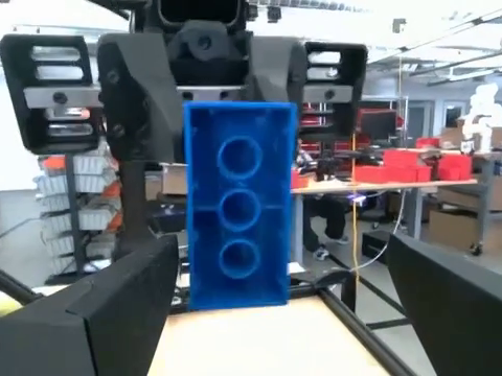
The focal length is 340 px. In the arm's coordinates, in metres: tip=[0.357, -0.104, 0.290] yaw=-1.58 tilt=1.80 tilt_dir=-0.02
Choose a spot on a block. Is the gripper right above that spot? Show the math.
Block: at (238, 204)
Spot straight below the gripper: (282, 246)
Gap right in the image ≈ -0.014 m
Gap up in the image ≈ 0.002 m
Image right, in the arm's axes = (cos(yaw), sin(yaw)) = (cos(-1.58), sin(-1.58)) = (-0.009, -1.000)
Image up, in the arm's axes = (-sin(yaw), cos(yaw)) = (1.000, -0.009)
Move = gap right · image right + gap up · image up = -0.014 · (-0.009, -1.000) + 0.002 · (1.000, -0.009) = (0.002, 0.014) m
Target = tip + move = (0.357, -0.104) + (0.002, 0.014) = (0.359, -0.090) m
Distance to move = √(0.002² + 0.014²) = 0.014 m
Lined up (within 0.02 m)? 0.014 < 0.02, so yes
